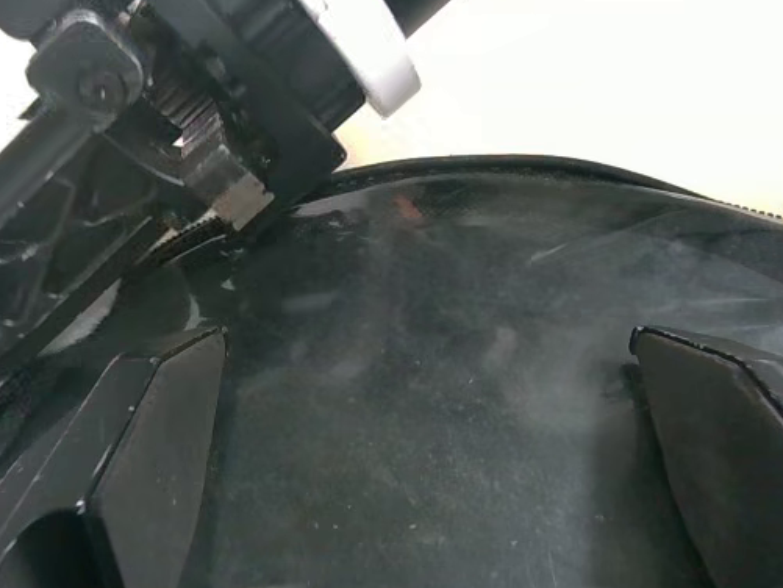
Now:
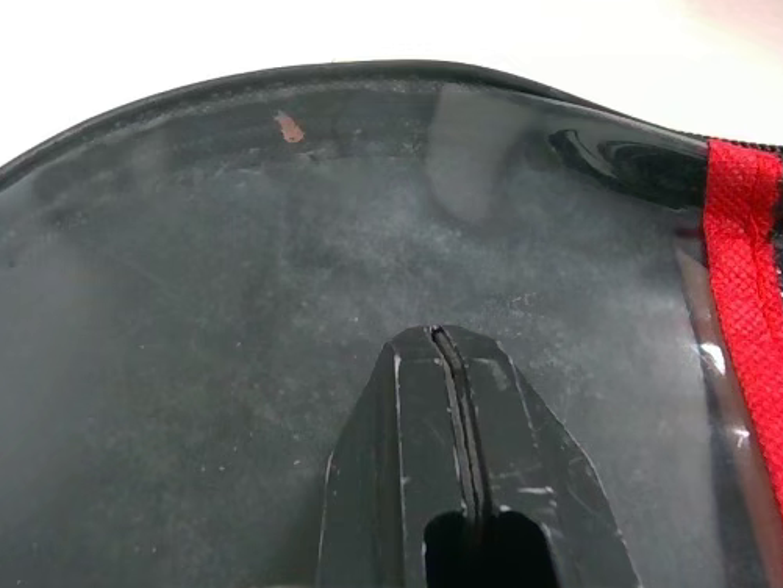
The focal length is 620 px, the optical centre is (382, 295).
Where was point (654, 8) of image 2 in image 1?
out of view
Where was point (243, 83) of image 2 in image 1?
[441, 176]
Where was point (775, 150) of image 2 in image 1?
out of view
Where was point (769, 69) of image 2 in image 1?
out of view
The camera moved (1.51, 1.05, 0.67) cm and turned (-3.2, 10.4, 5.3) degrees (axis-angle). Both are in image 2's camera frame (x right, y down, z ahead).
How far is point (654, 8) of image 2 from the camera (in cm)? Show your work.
Match in image 1: out of view, so can't triangulate
Estimated depth: about 19.6 cm
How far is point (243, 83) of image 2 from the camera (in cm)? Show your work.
Match in image 1: (441, 176)
Lens distortion: small
Corrected for the turn = (441, 176) rotated by (3.2, -10.4, -5.3) degrees = (315, 140)
Parallax in x = 315 - 243 = 72 px
Pixels from centre = 315 - 382 = -67 px
Depth = (focal length * move right - pixels from centre * move ahead) / parallax = (620 * 1.51 - (-67) * 0.67) / 72 = (936.2 - (-44.89)) / 72 = 981.09 / 72 = 13.6 cm
